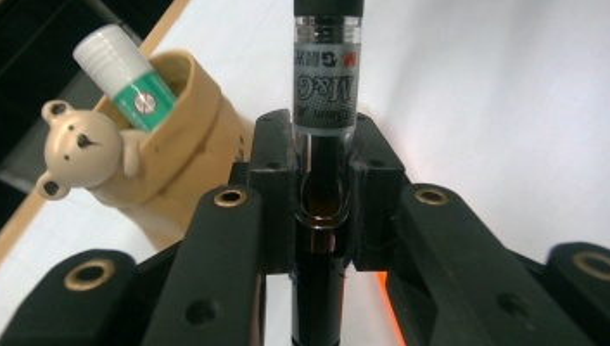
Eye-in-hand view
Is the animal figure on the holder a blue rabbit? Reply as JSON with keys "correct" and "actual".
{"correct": false, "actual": "beige bear"}
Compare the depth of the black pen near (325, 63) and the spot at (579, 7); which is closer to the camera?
black pen near (325, 63)
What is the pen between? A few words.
The black gripper fingers
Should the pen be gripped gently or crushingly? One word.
Gently
